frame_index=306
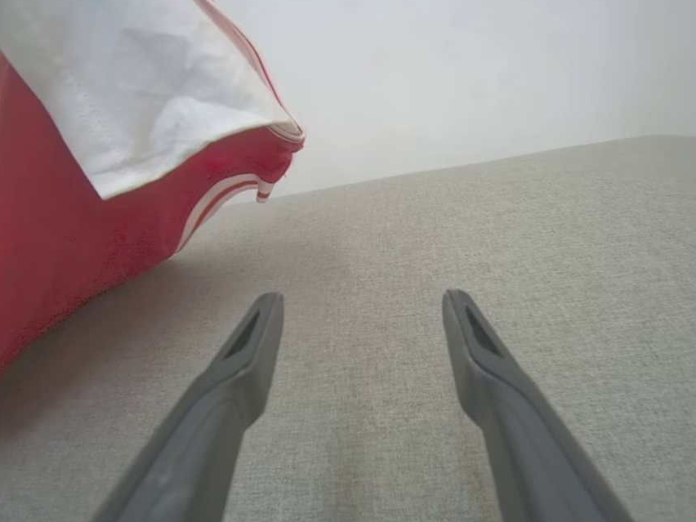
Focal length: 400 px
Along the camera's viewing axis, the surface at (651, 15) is 50.1 cm out.
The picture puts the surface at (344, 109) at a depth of 58.8 cm.
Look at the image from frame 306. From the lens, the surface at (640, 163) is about 35.9 cm away.
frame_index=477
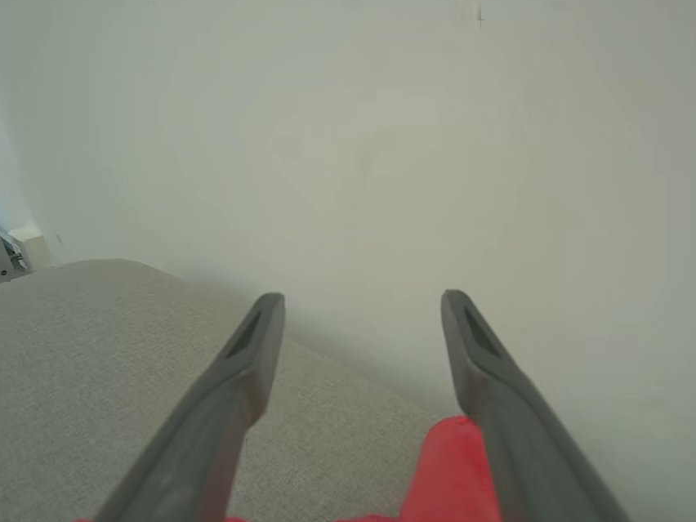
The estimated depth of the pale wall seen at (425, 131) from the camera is 35.8 cm.
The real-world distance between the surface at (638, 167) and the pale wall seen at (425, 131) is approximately 16.8 cm.
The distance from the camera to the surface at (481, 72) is 31.4 cm.
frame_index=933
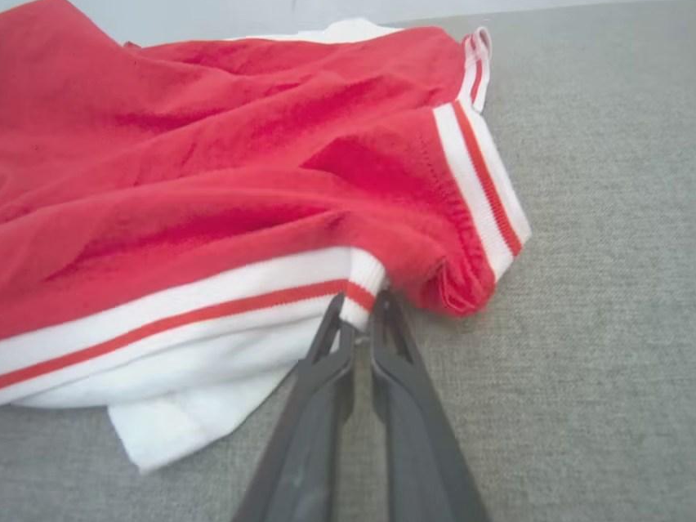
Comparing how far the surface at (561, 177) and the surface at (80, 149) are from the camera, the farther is the surface at (80, 149).
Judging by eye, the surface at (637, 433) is 9.7 cm from the camera.
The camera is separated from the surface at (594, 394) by 10.5 cm.
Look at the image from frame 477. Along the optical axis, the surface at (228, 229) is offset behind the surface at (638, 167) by 29.2 cm.
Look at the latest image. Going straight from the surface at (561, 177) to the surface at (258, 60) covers 19.5 cm.
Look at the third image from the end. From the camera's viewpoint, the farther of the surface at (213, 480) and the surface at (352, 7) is the surface at (352, 7).
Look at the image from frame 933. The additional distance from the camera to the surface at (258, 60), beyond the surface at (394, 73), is 4.3 cm.
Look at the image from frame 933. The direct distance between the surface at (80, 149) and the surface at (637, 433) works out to 27.1 cm.
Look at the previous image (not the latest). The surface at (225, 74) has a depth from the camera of 47.3 cm.
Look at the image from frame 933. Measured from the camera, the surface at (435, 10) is 52.2 cm away.
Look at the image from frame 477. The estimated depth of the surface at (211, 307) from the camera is 38.5 cm.
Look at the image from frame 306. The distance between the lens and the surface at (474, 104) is 57.3 cm.
